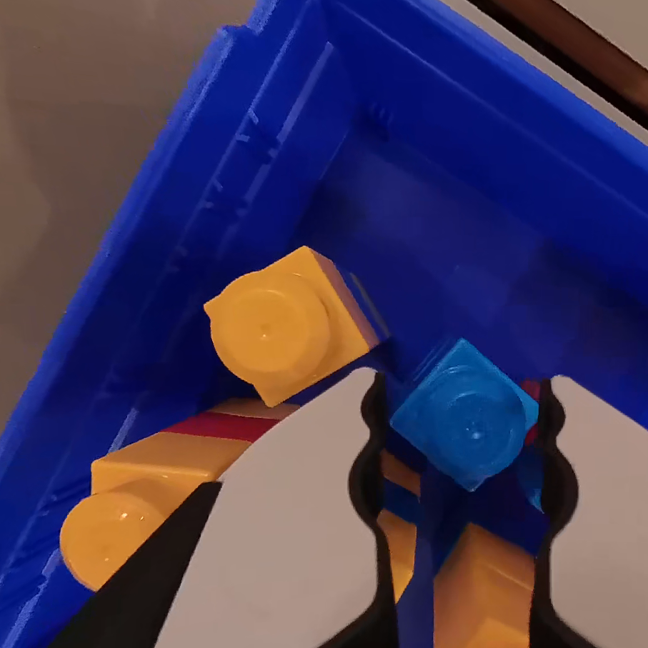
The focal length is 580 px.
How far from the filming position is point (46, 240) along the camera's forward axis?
0.967 feet

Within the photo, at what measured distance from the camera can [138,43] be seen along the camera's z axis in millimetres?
286

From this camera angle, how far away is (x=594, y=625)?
6.0cm

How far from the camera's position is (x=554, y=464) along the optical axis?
0.094m

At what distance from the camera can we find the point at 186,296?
0.224m

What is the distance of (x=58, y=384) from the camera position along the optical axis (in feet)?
0.617

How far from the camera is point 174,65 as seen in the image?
283 mm

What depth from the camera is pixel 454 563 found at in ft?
0.685

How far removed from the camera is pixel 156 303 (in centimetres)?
20.9
